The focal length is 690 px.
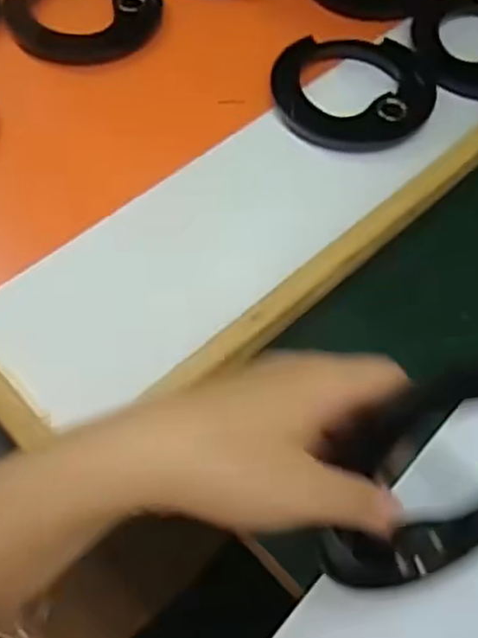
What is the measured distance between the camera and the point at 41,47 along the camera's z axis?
601mm

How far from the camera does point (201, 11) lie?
619 millimetres

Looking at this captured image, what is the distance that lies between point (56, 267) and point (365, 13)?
0.363 metres

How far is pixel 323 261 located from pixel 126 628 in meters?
0.560

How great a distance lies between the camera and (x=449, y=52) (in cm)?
59.3

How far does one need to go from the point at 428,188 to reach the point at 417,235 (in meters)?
0.034

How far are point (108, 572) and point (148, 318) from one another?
452 mm

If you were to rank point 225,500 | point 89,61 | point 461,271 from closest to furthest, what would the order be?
point 225,500
point 461,271
point 89,61

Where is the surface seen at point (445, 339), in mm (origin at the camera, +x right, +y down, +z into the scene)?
(138, 14, 456)

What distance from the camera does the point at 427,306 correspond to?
1.533 feet

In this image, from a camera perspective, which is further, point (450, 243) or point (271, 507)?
point (450, 243)

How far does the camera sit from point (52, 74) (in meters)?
0.586

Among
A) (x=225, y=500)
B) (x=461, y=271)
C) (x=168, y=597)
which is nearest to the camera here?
(x=225, y=500)

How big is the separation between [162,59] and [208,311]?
0.240m

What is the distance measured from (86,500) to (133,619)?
24.82 inches

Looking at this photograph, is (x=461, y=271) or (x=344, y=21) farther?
(x=344, y=21)

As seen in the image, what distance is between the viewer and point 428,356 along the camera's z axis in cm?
45.2

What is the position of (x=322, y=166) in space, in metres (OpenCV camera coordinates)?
(0.062, -0.113, 0.517)

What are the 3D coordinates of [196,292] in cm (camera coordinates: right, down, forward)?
(-3.0, -1.8, 50.1)

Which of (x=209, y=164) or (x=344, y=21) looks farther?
(x=344, y=21)

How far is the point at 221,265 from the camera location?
1.643 feet

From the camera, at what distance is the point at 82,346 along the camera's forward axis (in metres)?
0.485

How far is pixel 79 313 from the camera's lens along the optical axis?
0.486m
